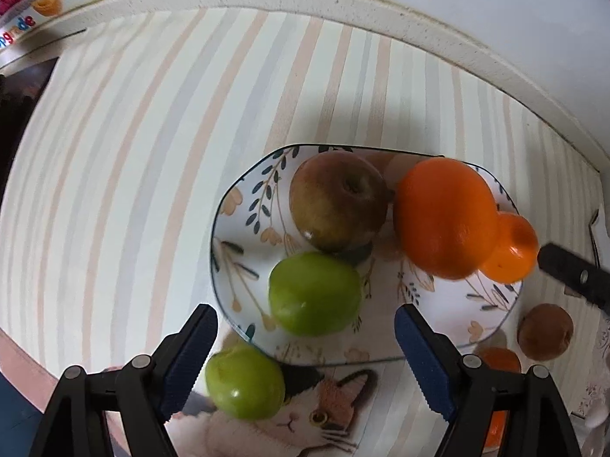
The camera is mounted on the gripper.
Looking at the brownish apple at <340, 202>, how wide is it in cm?

6 cm.

How far apart are the brownish apple at <340, 202> and the floral plate at <238, 217> in real space, point to point in cm?

8 cm.

How much is the width of the green apple at <314, 293> in cm?

6 cm.

Okay, the floral plate versus the brownish apple at <340, 202>: which one's closer to the camera?

The brownish apple.

What's the camera depth reading for the smaller orange in cm?

16 cm.

